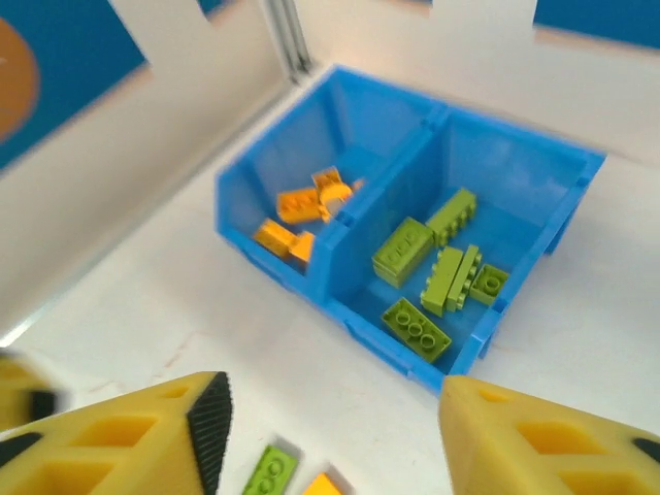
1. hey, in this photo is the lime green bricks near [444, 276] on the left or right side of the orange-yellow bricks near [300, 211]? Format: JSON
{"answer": "right"}
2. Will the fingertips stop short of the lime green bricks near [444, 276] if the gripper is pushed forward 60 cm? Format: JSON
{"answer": false}
